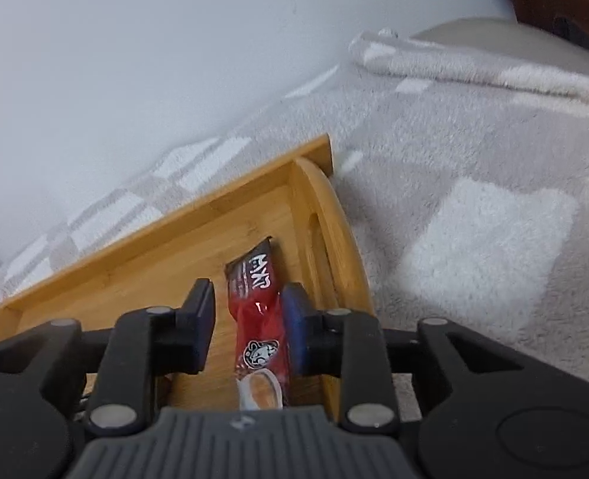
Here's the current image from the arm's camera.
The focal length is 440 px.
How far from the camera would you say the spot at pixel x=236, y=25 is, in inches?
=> 19.0 inches.
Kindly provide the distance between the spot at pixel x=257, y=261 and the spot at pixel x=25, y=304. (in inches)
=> 10.8 inches.
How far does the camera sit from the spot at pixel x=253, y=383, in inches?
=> 7.2 inches.
